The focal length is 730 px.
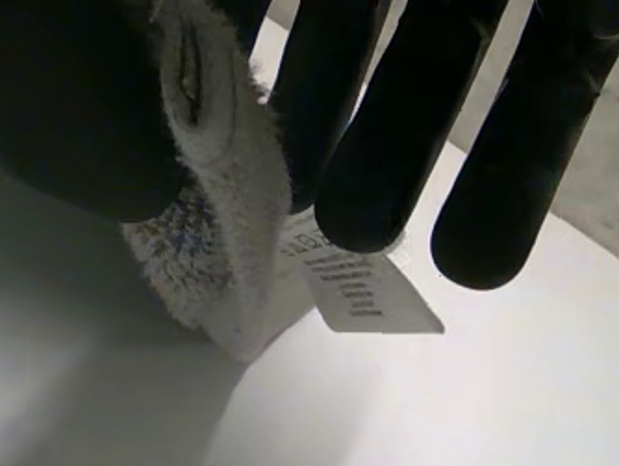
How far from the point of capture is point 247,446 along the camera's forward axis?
25.0 cm

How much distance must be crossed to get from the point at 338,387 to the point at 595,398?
0.645 feet

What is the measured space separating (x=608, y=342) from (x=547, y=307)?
49 mm

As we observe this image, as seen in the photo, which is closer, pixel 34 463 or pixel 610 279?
pixel 34 463

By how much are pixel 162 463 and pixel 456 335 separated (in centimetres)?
21.6

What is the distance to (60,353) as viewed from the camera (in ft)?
0.782

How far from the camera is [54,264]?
0.889 ft

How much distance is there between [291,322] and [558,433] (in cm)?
15.6

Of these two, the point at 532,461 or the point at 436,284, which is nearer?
the point at 532,461

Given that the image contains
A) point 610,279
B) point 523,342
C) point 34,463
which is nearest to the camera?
point 34,463

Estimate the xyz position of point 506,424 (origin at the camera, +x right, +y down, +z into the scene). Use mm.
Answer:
(94, 92, 353)

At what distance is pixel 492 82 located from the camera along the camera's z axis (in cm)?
66.2

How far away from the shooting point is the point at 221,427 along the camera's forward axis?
251 millimetres

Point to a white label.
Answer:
(364, 292)

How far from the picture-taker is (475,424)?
337 mm

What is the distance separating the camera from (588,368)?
454mm

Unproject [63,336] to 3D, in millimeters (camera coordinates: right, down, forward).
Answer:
(-85, 36, 245)

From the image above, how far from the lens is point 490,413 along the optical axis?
0.353 m
